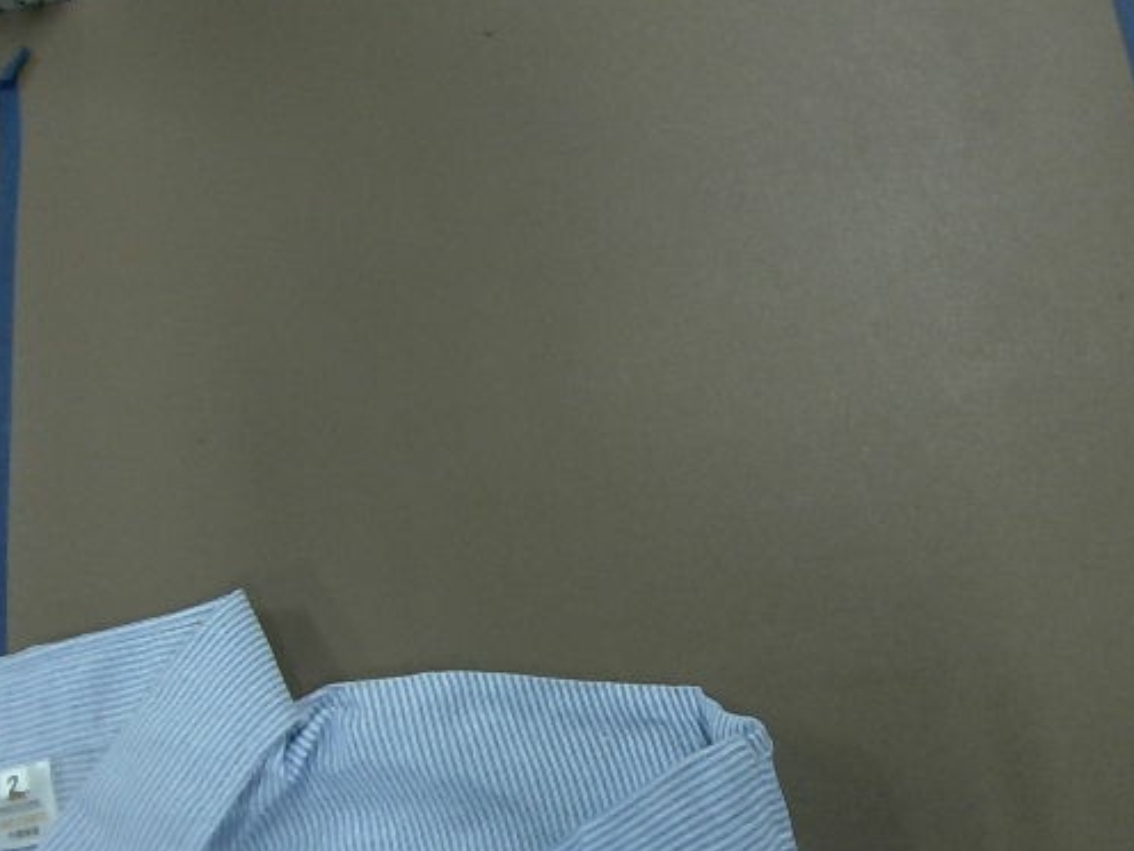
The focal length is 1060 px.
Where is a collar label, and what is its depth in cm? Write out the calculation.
Pixel: (17, 797)
Edges: (10, 766), (27, 847)
Size in the image = √((27 - 10)² + (847 - 766)²) = 83 px
Real size ≈ 2.5 cm
Distance = focal length × real size / size in the image = 1060 × 2.5 / 83 = 31.9 cm
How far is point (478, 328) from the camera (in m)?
0.346
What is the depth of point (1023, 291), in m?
0.326
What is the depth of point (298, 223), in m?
0.364
